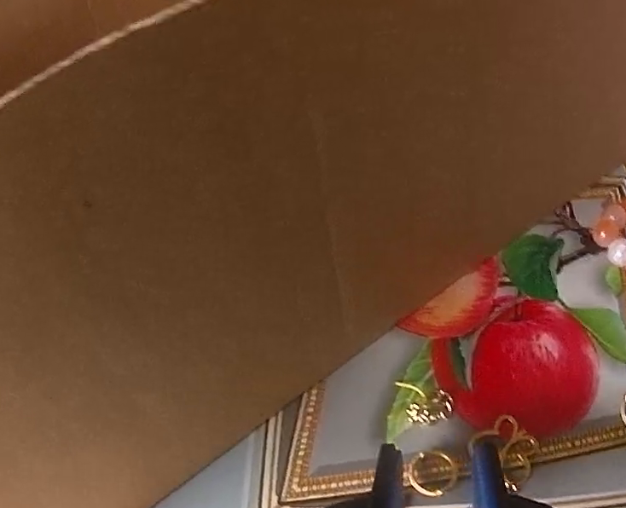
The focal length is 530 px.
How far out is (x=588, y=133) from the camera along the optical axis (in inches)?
6.28

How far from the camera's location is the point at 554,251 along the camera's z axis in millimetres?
173

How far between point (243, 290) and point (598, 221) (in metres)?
0.134

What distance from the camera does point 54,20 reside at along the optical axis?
0.224 meters

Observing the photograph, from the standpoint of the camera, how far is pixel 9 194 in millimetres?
67

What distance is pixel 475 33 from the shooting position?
0.334ft

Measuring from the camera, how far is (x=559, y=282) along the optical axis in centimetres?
16.4

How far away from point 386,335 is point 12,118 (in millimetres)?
128

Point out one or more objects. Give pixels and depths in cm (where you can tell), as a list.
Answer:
- tall brown cardboard box [225,174]: 9.0 cm
- gold clover-shaped charm [508,442]
- small gold ring [431,474]

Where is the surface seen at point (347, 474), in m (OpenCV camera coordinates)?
(0.008, 0.060, 0.135)

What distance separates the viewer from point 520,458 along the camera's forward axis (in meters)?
0.127

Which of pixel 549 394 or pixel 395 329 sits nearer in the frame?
pixel 549 394

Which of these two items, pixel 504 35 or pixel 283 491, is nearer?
pixel 504 35

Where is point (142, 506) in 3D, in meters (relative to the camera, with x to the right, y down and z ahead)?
(-0.052, 0.069, 0.134)

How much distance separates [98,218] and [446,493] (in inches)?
4.26

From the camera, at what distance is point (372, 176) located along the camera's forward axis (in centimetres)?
11.3

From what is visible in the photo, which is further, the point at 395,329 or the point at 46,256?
the point at 395,329

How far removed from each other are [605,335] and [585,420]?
0.032 metres
